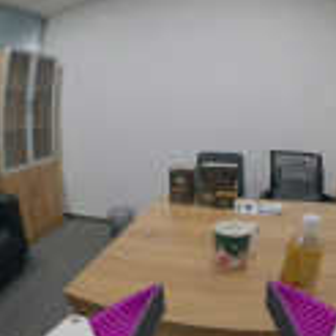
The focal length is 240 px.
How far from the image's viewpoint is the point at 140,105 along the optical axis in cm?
221.9

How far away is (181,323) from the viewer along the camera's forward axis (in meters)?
0.345

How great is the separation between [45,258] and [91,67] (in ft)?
6.213

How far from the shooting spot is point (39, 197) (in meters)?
2.226

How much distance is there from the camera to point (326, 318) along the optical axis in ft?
0.244

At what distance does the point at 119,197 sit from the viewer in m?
2.449

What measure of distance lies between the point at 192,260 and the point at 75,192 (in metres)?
2.334

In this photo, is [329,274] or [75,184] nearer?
[329,274]

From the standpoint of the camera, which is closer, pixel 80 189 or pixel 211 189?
pixel 211 189

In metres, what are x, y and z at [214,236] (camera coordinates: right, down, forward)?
(0.102, 0.154, 0.518)

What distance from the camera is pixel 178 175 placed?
938 millimetres

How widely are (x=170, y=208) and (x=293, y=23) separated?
6.752 feet

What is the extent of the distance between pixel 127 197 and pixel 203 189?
5.346 feet

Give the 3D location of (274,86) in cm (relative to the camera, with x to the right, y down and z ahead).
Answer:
(90.3, -75.4, 188.0)

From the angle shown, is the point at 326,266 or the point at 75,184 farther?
the point at 75,184

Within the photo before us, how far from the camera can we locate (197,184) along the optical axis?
94.0 cm

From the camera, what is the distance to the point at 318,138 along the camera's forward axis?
72.82 inches

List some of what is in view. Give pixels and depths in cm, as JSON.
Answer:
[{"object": "small white-and-green cup", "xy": [236, 244], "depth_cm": 47.9}]
